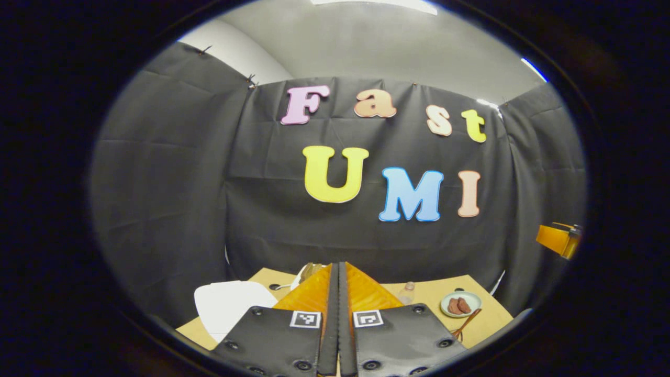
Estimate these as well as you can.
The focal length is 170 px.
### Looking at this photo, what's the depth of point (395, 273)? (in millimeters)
791mm

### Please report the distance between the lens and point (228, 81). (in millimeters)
707mm

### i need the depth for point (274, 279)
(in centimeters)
71.0cm

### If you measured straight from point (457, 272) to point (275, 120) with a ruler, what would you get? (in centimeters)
158.6cm

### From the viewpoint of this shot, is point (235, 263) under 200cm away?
Yep

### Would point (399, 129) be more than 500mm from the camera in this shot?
Yep

